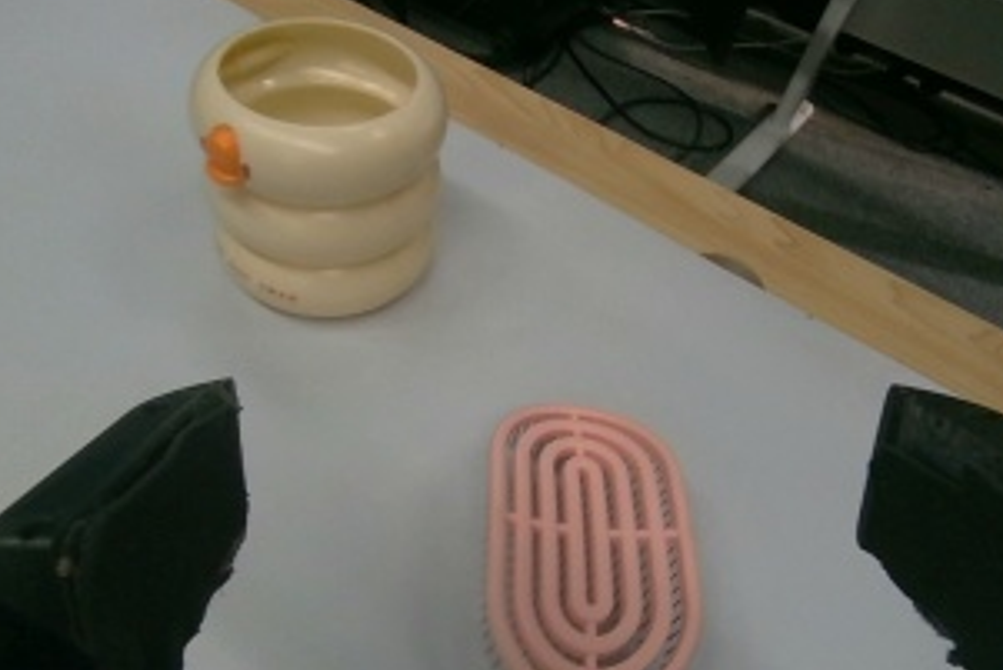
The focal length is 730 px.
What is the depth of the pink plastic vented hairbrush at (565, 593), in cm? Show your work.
True size ≈ 7.1 cm
Endpoints: (488, 593), (698, 593)
Size in pixels = 698 - 488 = 210 px
Depth = focal length * true size / size in pixels = 730 * 7.1 / 210 = 24.7 cm
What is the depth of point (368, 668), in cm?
24.7
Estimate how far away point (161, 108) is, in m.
0.417
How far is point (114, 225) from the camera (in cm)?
35.7
